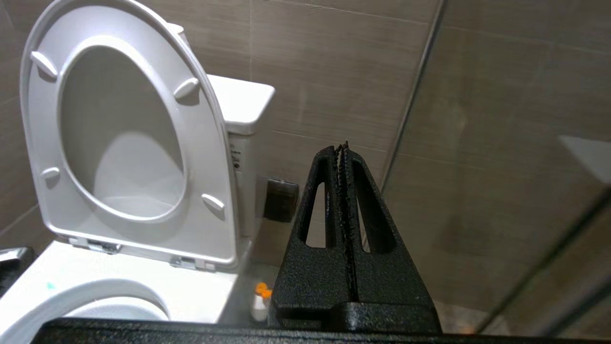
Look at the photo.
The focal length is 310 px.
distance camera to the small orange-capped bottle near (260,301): 79 cm
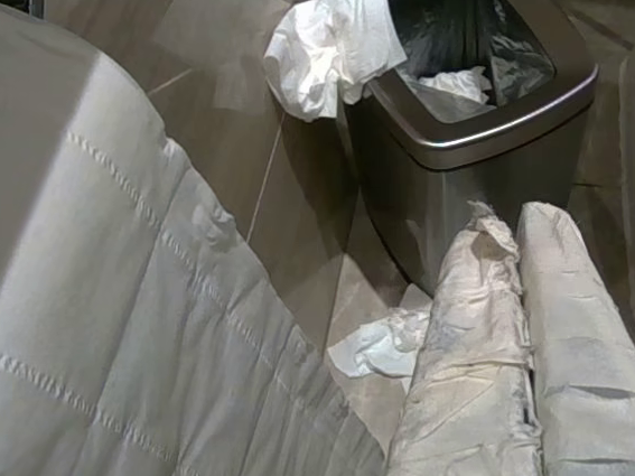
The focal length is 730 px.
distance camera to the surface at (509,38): 64 cm
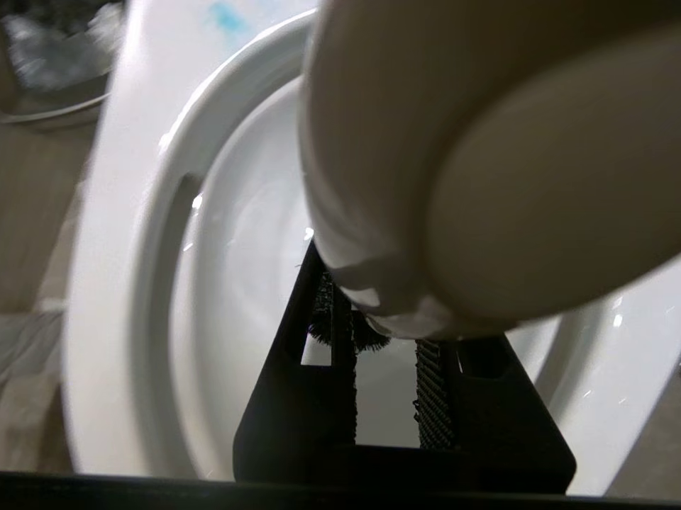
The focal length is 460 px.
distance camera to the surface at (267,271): 41 cm
